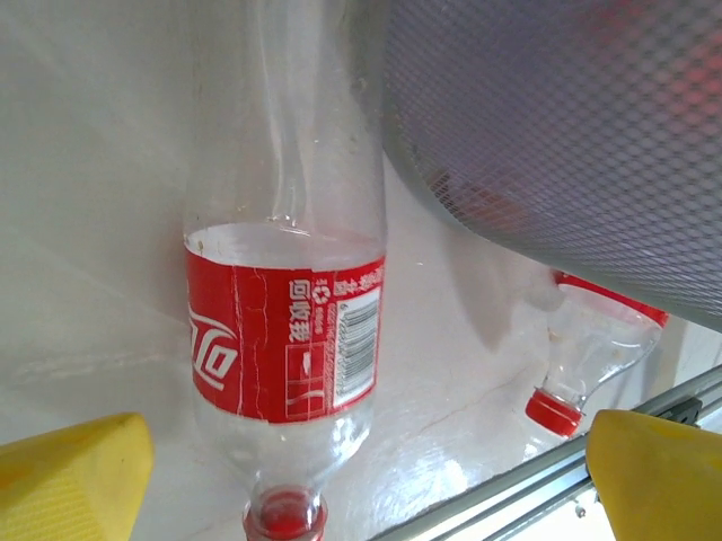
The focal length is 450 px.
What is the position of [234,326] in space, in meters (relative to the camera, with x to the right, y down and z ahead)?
(-0.034, 0.015, 0.119)

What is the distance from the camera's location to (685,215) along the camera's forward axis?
105 mm

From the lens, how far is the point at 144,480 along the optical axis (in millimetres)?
93

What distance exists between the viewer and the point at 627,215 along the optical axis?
11.7 cm

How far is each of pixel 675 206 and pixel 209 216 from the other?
0.451 feet

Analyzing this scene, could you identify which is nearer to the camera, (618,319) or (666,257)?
(666,257)

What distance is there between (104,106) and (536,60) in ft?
0.403

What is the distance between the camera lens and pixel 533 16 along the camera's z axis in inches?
4.47

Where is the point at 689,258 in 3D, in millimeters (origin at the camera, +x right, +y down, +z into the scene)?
(84, -3, 112)

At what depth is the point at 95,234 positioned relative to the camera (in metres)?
0.137

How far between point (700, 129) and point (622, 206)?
0.088 ft

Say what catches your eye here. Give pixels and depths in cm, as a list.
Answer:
- cola bottle (283, 351): 11.9 cm

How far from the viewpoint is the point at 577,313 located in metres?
0.269

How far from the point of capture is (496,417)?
11.57 inches

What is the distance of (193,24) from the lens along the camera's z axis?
0.446 feet

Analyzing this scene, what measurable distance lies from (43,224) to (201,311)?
55mm

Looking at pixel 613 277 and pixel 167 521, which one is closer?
pixel 613 277

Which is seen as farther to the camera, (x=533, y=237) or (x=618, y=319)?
(x=618, y=319)
